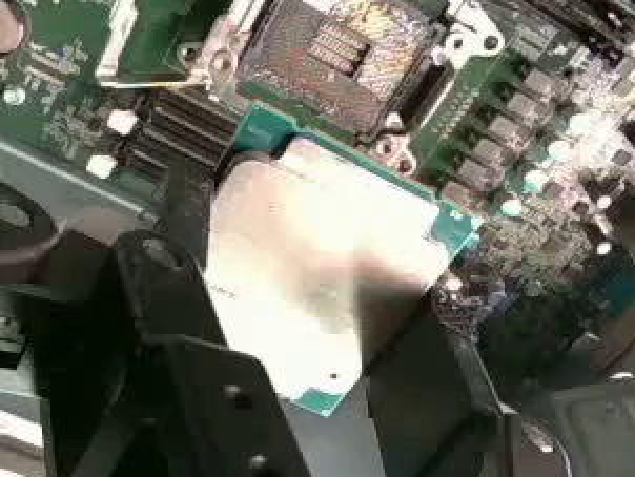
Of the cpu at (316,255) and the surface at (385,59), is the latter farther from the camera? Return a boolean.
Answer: true
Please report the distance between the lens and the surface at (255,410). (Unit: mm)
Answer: 85mm
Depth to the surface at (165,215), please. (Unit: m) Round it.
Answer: 0.13m
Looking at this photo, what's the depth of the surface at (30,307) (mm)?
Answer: 102mm
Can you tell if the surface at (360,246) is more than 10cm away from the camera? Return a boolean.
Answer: true
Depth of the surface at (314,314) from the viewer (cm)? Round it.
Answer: 16cm
